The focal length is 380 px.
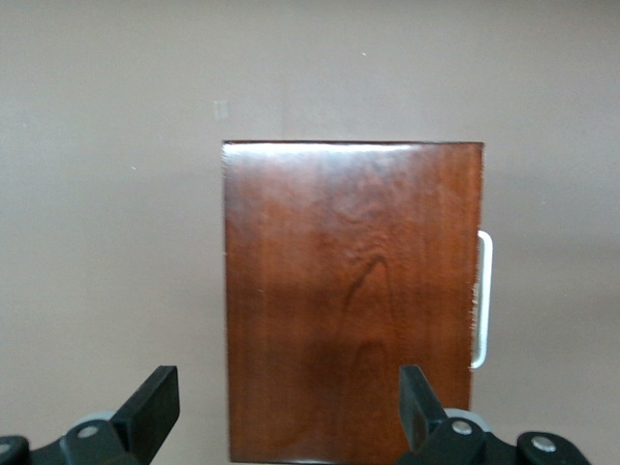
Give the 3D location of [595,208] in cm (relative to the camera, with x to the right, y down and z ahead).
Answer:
(43.1, -4.3, 56.9)

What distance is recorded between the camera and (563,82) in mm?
553

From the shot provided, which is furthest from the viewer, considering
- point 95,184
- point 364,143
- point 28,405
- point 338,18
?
point 28,405

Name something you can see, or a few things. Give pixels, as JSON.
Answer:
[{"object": "handle", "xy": [481, 299]}]

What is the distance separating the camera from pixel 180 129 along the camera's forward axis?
0.576m

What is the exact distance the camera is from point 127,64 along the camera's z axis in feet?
1.864

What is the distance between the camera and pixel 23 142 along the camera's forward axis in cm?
58.5

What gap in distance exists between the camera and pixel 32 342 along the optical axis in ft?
2.023

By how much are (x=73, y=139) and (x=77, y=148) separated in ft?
0.054

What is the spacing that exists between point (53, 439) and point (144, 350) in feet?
0.746

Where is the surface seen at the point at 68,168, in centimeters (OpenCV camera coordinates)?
(-38.6, -10.8, 58.7)

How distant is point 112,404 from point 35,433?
5.69 inches

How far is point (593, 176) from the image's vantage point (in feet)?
1.852

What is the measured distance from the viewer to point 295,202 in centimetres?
37.4

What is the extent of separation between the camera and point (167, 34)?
1.842ft

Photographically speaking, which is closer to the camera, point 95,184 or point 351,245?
point 351,245

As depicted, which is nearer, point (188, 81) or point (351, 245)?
point (351, 245)

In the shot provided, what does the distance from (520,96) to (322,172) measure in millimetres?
384
